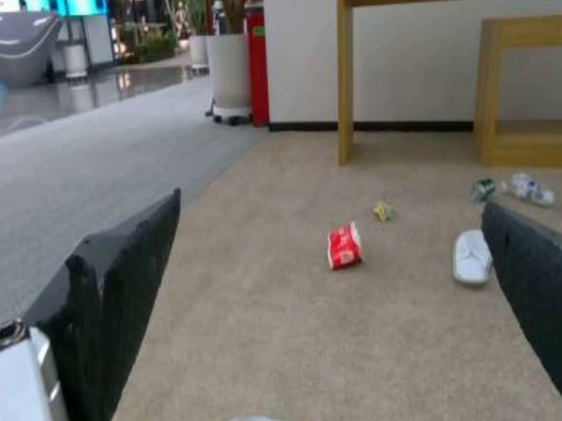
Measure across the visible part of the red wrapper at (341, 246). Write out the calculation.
Actual span ≈ 9.4 cm
Opposite edges: (327, 250), (359, 242)
Apparent span = √((359 - 327)² + (250 - 242)²) = 33 px
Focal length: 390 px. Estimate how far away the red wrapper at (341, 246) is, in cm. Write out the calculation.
Depth = focal length × actual span / apparent span = 390 × 9.4 / 33 = 111.1 cm
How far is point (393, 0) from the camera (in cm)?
195.9
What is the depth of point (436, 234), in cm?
120.7
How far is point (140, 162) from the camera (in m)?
2.101
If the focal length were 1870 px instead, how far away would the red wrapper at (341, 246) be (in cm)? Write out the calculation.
Depth = focal length × actual span / apparent span = 1870 × 9.4 / 33 = 532.7 cm
